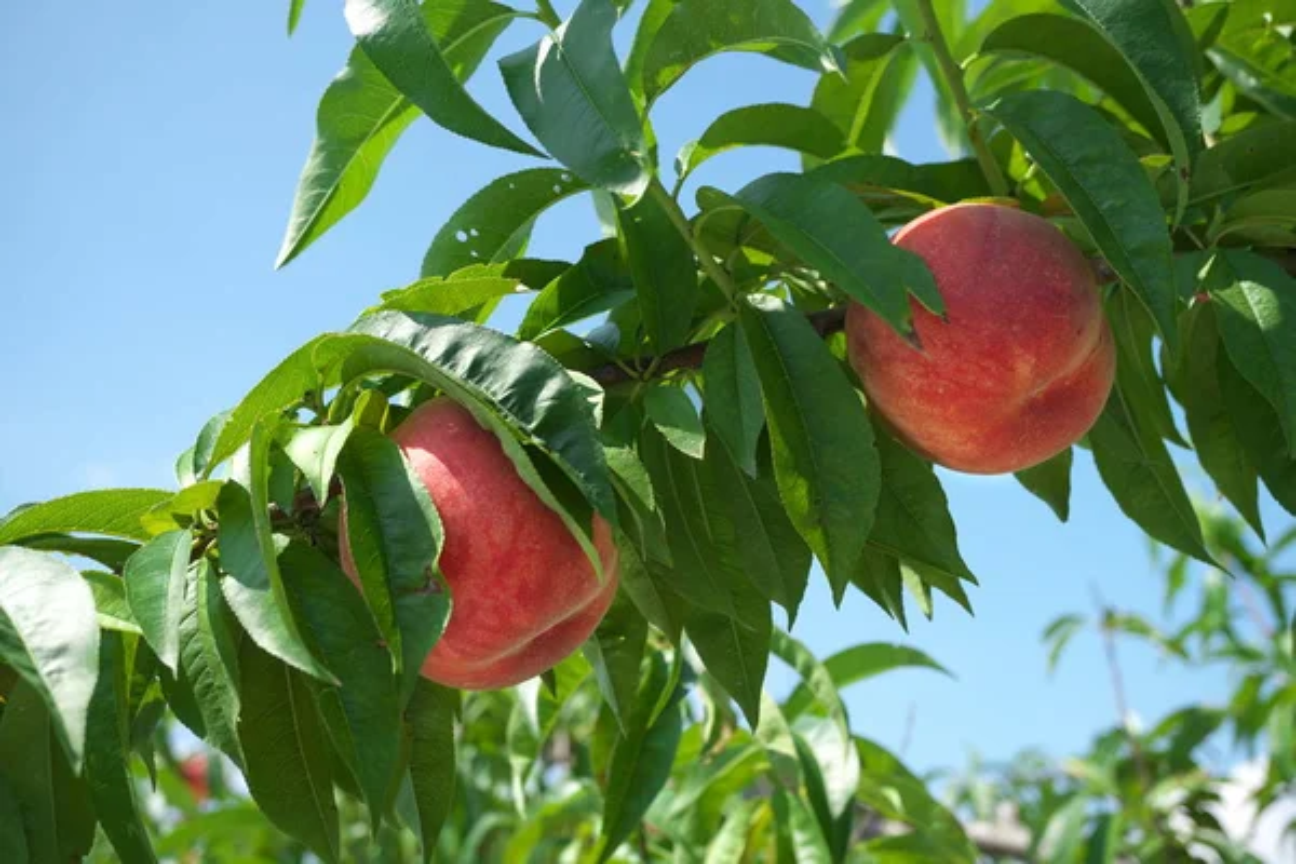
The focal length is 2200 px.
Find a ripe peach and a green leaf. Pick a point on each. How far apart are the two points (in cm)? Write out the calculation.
Ripe peach: at (500, 558), depth ~ 57.1 cm
Green leaf: at (815, 437), depth ~ 58.4 cm
Offset across the image ~ 8.9 cm
Depth offset = 58.4 - 57.1 = 1.3 cm
Straight-line distance = sqrt(offset across the image**2 + depth offset**2) = sqrt(8.9**2 + 1.3**2) = 9.0 cm
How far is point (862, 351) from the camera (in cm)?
62.0
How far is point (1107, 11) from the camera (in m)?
0.581
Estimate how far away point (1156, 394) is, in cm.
71.3
